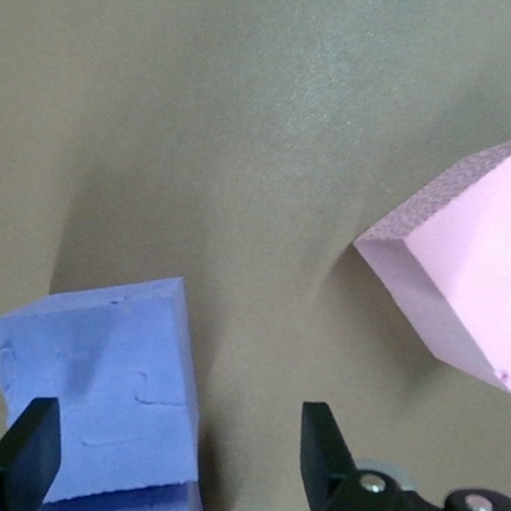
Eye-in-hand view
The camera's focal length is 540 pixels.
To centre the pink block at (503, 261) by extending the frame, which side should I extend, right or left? right
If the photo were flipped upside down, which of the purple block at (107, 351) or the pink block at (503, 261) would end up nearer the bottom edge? the pink block
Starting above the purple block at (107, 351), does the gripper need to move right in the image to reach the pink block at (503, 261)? yes
